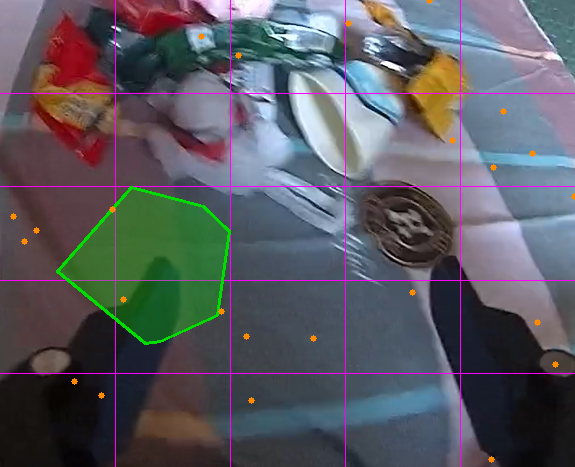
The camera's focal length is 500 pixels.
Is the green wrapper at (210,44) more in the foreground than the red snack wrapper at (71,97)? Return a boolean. False
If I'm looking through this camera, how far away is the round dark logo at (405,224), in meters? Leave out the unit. 0.370
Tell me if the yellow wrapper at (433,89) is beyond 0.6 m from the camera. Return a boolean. False
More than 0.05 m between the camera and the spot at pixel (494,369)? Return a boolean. True
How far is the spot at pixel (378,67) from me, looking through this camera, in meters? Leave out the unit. 0.382
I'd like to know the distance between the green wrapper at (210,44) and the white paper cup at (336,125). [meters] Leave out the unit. 0.112
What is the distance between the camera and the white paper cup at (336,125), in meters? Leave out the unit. 0.363
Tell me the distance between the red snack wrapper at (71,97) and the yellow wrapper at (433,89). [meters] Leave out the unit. 0.264
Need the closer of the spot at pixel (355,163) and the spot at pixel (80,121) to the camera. spot at pixel (80,121)
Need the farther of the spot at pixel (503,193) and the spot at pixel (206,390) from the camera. spot at pixel (503,193)
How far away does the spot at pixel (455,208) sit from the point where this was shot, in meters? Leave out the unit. 0.397
